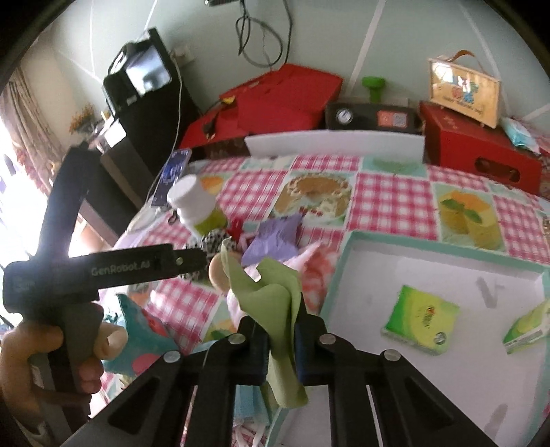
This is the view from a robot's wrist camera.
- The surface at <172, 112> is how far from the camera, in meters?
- It's about 0.587m away.
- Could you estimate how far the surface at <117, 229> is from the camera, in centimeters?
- It's roughly 60.8cm from the lens.
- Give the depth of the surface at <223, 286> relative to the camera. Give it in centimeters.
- Around 22.7cm.
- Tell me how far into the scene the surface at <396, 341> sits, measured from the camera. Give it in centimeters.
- I'd say 15.7cm.
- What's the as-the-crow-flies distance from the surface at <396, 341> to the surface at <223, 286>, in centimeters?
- 18.8cm or so.
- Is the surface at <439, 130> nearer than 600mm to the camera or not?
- Yes
